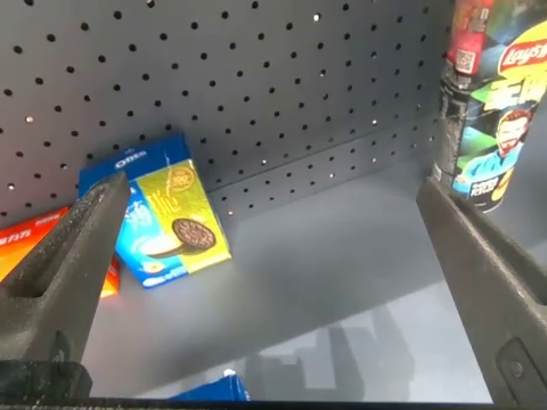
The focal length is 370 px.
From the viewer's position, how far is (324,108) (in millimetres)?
370

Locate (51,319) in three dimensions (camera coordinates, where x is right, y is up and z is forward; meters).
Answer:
(-0.044, -0.023, 0.071)

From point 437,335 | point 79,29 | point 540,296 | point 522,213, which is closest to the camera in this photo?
point 540,296

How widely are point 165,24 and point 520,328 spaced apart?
0.910 feet

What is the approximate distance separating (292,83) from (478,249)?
27.8 cm

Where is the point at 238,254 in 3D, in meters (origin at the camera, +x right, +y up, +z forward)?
(-0.037, -0.051, 0.393)

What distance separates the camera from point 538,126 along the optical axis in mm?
475

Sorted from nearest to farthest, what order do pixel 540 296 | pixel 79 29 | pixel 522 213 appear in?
pixel 540 296
pixel 79 29
pixel 522 213

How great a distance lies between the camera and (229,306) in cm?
35.2

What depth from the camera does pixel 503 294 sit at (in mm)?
83

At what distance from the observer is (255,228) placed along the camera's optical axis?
416 mm

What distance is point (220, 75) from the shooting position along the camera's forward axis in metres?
0.311

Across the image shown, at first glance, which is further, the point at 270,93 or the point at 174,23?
the point at 270,93

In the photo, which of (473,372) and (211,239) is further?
(211,239)

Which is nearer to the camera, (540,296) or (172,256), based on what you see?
(540,296)

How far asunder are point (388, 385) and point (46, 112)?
33.3cm

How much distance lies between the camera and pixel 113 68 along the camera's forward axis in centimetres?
27.4

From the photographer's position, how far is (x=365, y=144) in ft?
1.374

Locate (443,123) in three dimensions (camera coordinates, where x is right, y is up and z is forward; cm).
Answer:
(14.6, 7.1, 33.6)

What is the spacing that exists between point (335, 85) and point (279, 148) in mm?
79

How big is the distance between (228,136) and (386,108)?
0.169 meters

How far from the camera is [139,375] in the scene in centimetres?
31.5

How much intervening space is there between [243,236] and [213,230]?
0.210 feet
